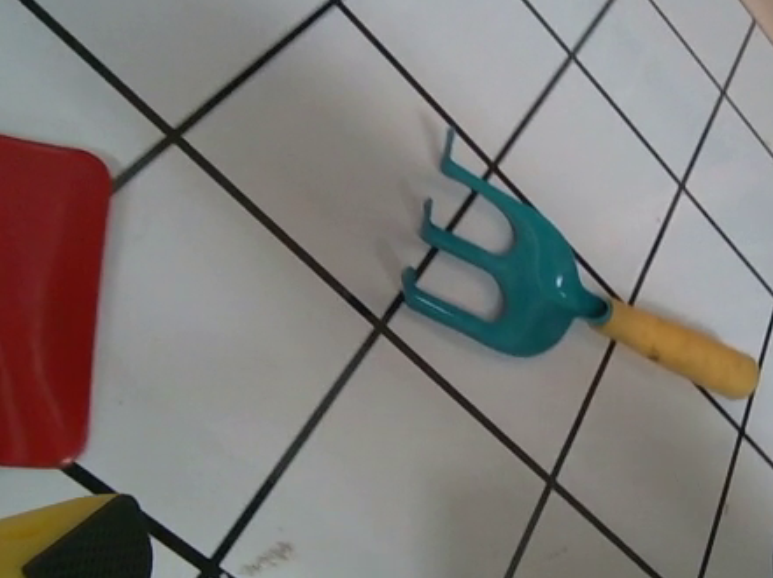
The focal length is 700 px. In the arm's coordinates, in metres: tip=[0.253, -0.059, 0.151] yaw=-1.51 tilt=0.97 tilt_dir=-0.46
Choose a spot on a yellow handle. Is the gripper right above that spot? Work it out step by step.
Yellow handle: pixel (684, 351)
Going straight down, the gripper lands at: (174, 522)
Gap right in the image: about 0.218 m
Gap up in the image: about 0.078 m
Image right, in the arm's axes = (cos(yaw), sin(yaw)) = (cos(-1.51), sin(-1.51)) = (0.061, -0.998)
Image up, in the arm's axes = (-sin(yaw), cos(yaw)) = (0.998, 0.061)
Move = gap right * image right + gap up * image up = 0.218 * (0.061, -0.998) + 0.078 * (0.998, 0.061) = (0.091, -0.213) m
New position = tip + move = (0.253, -0.059) + (0.091, -0.213) = (0.344, -0.272) m
Distance to move = sqrt(0.091^2 + (-0.213)^2) = 0.232 m
Lined up (within 0.02 m)? 0.232 >= 0.02, so no
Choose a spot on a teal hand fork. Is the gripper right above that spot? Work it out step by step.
Teal hand fork: pixel (547, 298)
Going straight down, the gripper lands at: (174, 522)
Gap right in the image: about 0.143 m
Gap up in the image: about 0.092 m
Image right, in the arm's axes = (cos(yaw), sin(yaw)) = (cos(-1.51), sin(-1.51)) = (0.061, -0.998)
Image up, in the arm's axes = (-sin(yaw), cos(yaw)) = (0.998, 0.061)
Move = gap right * image right + gap up * image up = 0.143 * (0.061, -0.998) + 0.092 * (0.998, 0.061) = (0.101, -0.137) m
New position = tip + move = (0.253, -0.059) + (0.101, -0.137) = (0.354, -0.196) m
Distance to move = sqrt(0.101^2 + (-0.137)^2) = 0.170 m
Lined up (within 0.02 m)? 0.170 >= 0.02, so no
